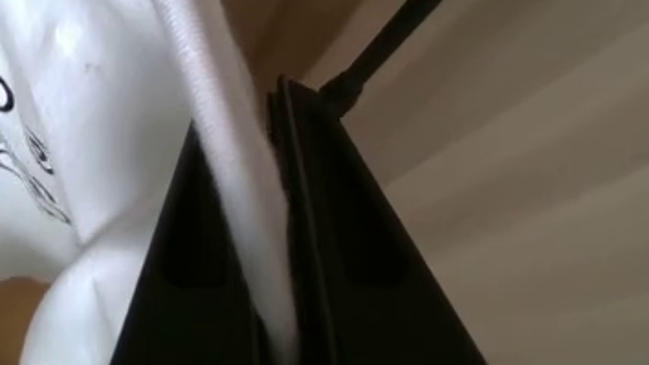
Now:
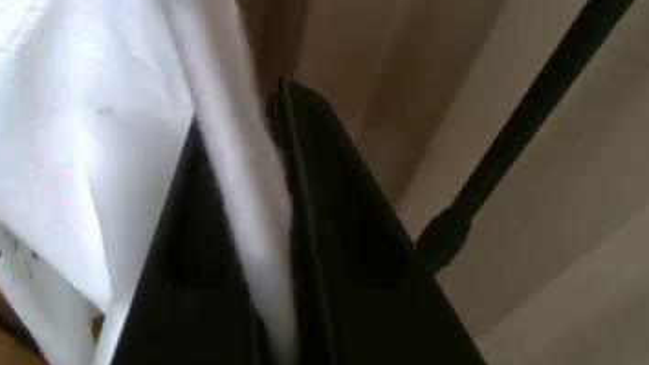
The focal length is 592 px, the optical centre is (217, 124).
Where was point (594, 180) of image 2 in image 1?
[484, 80]
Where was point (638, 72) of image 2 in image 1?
out of view
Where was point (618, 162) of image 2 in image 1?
[507, 66]
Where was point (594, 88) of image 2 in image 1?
out of view
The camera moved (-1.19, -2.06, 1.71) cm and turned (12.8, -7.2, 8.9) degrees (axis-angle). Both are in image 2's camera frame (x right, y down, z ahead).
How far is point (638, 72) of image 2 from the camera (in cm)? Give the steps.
Same point in image 1: out of view, so can't triangulate
Estimated depth: about 58.2 cm
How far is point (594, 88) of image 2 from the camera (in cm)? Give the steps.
Same point in image 1: out of view, so can't triangulate
Estimated depth: about 61.8 cm
